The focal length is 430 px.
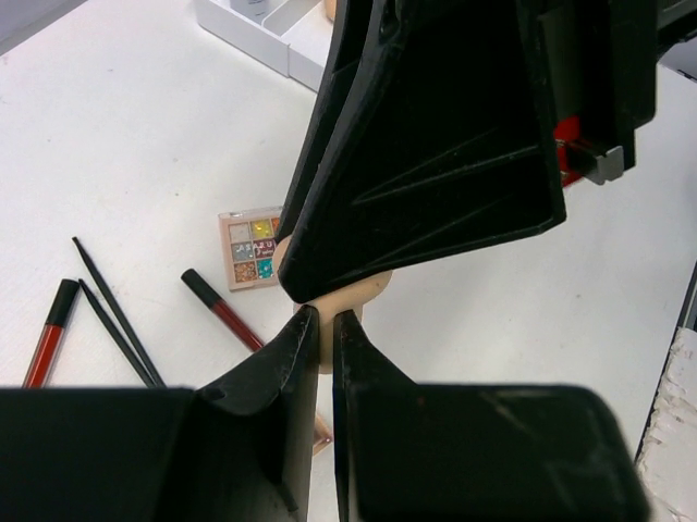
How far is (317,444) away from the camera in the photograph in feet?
1.04

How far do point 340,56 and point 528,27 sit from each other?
0.172 ft

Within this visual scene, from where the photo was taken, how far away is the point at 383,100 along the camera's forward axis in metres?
0.10

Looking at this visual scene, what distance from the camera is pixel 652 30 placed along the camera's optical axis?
8.9cm

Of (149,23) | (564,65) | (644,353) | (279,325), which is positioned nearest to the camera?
(564,65)

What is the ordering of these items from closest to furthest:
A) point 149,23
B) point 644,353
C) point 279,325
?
point 279,325, point 644,353, point 149,23

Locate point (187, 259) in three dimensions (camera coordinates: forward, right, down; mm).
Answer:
(364, -134, -7)

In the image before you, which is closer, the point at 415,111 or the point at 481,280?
the point at 415,111

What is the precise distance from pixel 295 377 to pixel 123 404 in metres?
0.06

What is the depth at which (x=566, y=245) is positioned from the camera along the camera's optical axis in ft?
1.36

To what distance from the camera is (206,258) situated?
366 mm

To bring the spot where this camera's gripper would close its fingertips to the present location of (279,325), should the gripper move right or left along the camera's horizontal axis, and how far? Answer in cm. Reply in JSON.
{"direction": "left", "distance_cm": 4.8}

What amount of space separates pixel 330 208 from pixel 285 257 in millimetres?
21

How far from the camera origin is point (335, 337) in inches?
4.73

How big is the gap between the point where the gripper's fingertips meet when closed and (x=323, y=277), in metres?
0.03

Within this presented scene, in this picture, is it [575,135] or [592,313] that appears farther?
[592,313]

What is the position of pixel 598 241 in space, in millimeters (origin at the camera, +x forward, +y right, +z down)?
(422, 254, -26)

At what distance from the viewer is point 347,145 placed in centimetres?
10.3

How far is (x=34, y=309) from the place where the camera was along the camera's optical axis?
13.09 inches

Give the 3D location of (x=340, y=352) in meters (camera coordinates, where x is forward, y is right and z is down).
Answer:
(0.100, -0.001, 0.020)

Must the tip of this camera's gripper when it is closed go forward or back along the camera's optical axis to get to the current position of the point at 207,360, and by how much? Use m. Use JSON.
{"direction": "forward", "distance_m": 0.185}

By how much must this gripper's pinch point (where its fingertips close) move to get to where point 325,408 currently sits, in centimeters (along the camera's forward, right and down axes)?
(17.9, -0.9, 9.2)

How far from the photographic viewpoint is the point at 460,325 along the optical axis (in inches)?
14.58

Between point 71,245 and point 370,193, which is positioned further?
point 71,245

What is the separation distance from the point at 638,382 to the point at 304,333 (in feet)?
1.24

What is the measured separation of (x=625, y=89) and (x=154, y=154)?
0.40 meters

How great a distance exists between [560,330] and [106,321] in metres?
0.39
